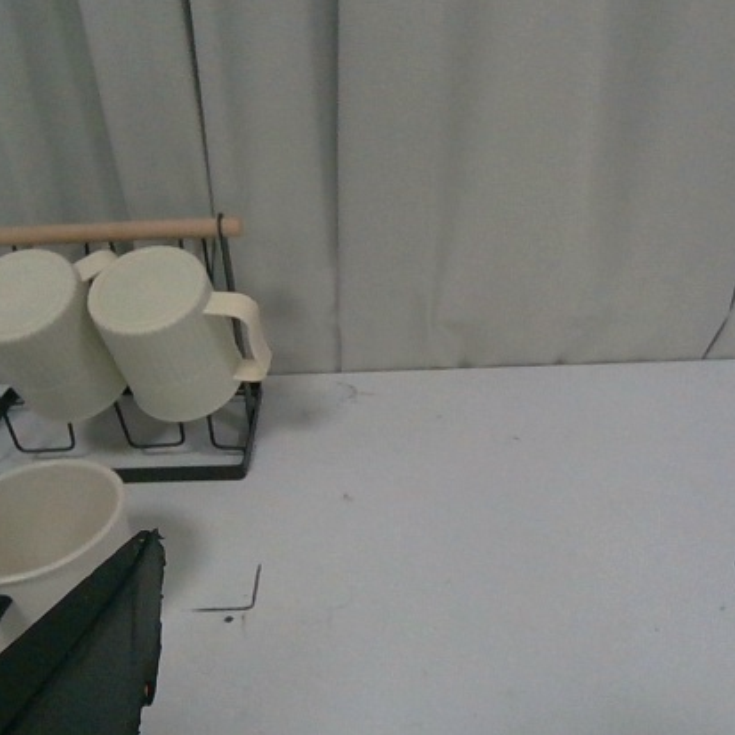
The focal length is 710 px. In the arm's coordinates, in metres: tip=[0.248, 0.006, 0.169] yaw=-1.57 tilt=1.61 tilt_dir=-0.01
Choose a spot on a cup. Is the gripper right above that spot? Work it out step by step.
Cup: pixel (29, 536)
Spot straight below the gripper: below the image
Gap right in the image ≈ -0.208 m
Gap up in the image ≈ 0.239 m
Image right, in the arm's axes = (cos(yaw), sin(yaw)) = (cos(-1.57), sin(-1.57)) = (0.001, -1.000)
Image up, in the arm's axes = (-sin(yaw), cos(yaw)) = (1.000, 0.001)
Move = gap right × image right + gap up × image up = -0.208 × (0.001, -1.000) + 0.239 × (1.000, 0.001) = (0.239, 0.208) m
Goal = tip + move = (0.248, 0.006) + (0.239, 0.208) = (0.487, 0.214) m
Distance to move = √(0.239² + 0.208²) = 0.317 m
Lined up (within 0.02 m)? 0.317 ≥ 0.02, so no
